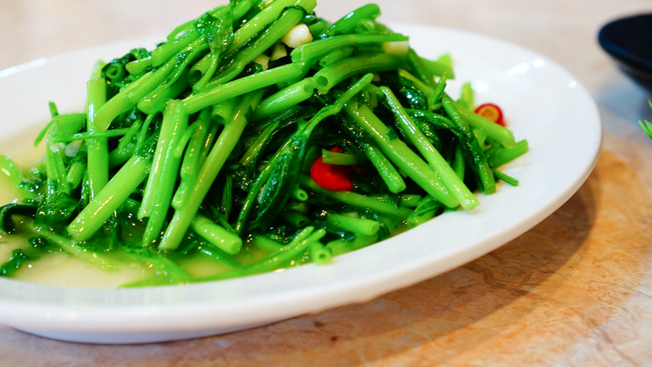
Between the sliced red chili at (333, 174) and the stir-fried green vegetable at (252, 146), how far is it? roughly 31 mm
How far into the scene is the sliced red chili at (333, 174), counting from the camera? roughly 377 mm
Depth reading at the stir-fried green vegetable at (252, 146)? roughly 381 mm
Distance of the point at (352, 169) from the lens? roughly 389 mm
